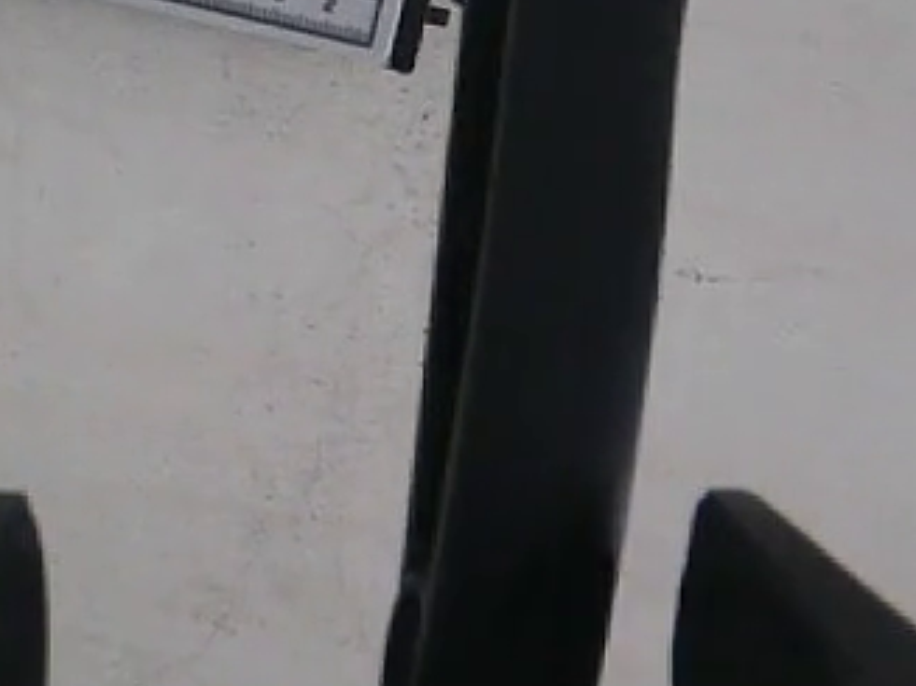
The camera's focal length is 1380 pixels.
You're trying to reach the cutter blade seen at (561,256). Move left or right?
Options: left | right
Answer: right
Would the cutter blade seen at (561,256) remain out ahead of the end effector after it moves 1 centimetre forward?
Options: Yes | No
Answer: Yes
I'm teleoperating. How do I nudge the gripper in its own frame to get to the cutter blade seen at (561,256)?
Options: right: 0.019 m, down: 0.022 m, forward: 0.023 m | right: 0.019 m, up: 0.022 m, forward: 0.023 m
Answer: right: 0.019 m, up: 0.022 m, forward: 0.023 m
